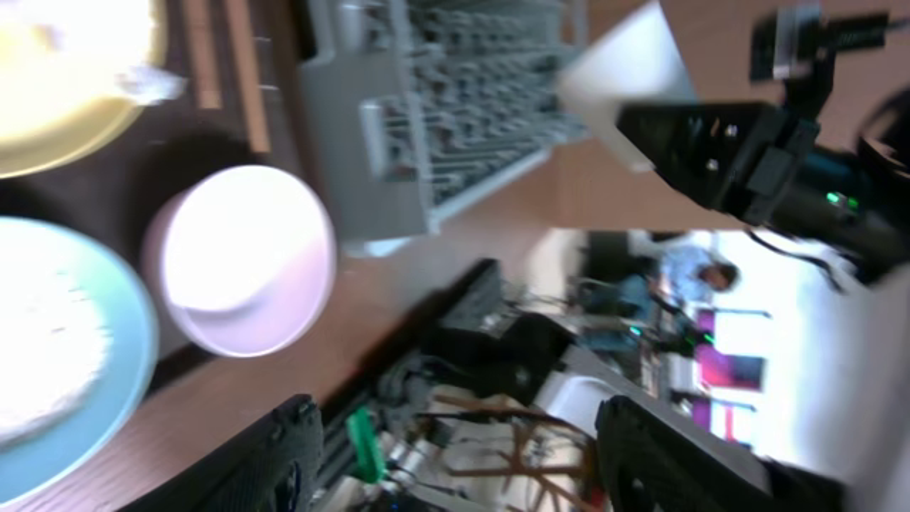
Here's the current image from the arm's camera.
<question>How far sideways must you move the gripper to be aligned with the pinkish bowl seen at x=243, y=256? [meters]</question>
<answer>Best guess: 0.151 meters to the left.</answer>
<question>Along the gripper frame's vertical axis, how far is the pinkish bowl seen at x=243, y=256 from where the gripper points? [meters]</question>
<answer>It's 0.070 meters down.</answer>
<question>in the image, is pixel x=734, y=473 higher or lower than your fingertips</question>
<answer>Pixel x=734, y=473 is lower in the image.</answer>
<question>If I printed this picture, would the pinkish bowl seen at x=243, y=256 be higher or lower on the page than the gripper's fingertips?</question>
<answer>In the picture, the pinkish bowl seen at x=243, y=256 appears higher than the gripper's fingertips.</answer>
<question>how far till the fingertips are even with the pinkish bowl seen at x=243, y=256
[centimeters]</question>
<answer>22.1 centimeters from the fingertips.</answer>
